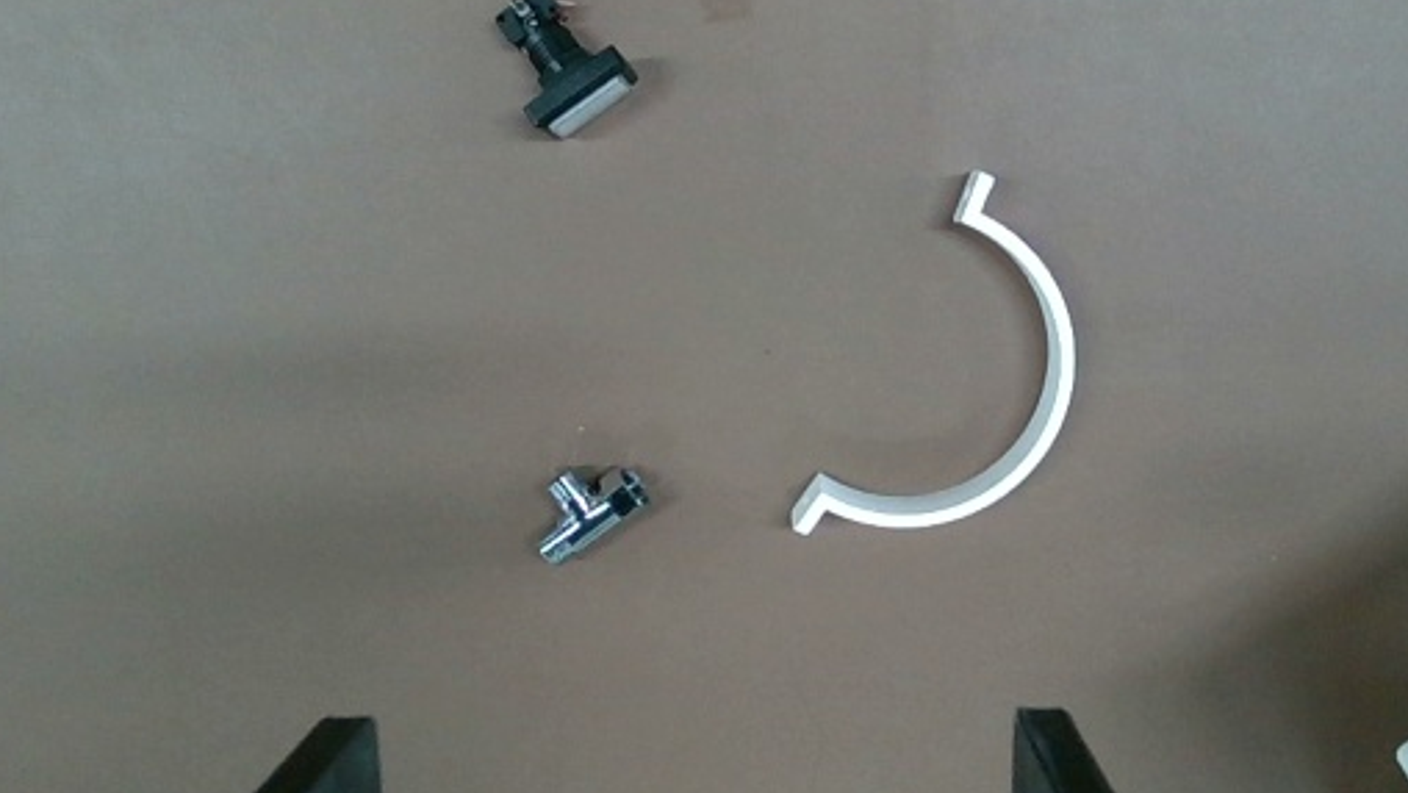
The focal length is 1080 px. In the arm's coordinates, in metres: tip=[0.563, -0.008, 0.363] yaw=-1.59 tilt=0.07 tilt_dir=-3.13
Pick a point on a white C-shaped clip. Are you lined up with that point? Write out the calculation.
White C-shaped clip: pixel (1057, 375)
Going straight down, the gripper lands at: (748, 339)
Offset right in the picture: about 0.149 m
Offset up in the picture: about -0.018 m
Picture right, in the arm's axes = (cos(yaw), sin(yaw)) = (cos(-1.59), sin(-1.59)) = (-0.019, -1.000)
Picture up, in the arm's axes = (-sin(yaw), cos(yaw)) = (1.000, -0.019)
Move = offset right * picture right + offset up * picture up = 0.149 * (-0.019, -1.000) + (-0.018) * (1.000, -0.019) = (-0.021, -0.149) m
New position = tip + move = (0.563, -0.008) + (-0.021, -0.149) = (0.542, -0.157) m
Distance to move = sqrt((-0.021)^2 + (-0.149)^2) = 0.150 m
Lined up (within 0.02 m)? 0.150 >= 0.02, so no
